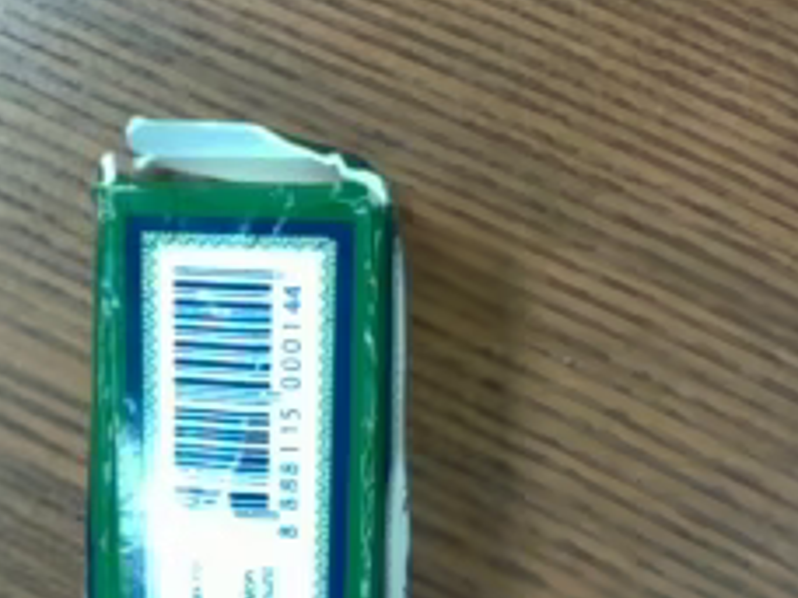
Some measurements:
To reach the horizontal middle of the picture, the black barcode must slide right.
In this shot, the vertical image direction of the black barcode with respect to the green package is up.
